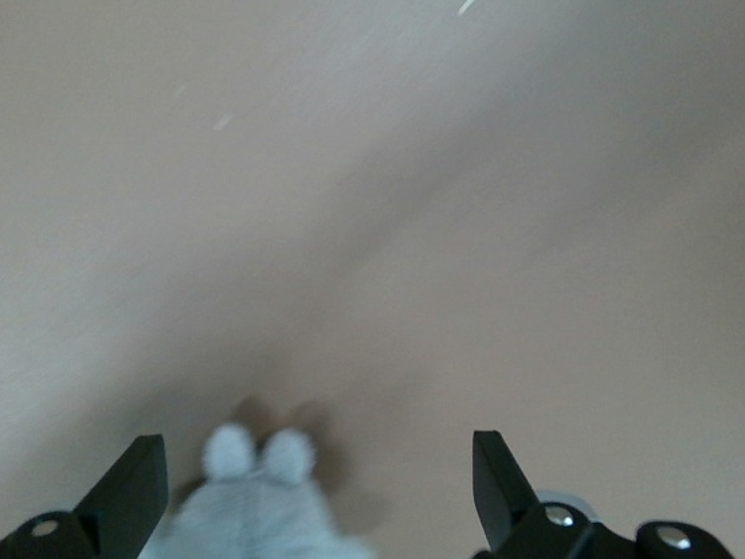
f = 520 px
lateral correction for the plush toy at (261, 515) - Left
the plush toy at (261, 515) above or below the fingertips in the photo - Below
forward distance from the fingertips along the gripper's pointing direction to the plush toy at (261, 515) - 60 mm
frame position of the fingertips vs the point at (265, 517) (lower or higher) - Higher
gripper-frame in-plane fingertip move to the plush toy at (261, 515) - Left 31 mm; down 65 mm
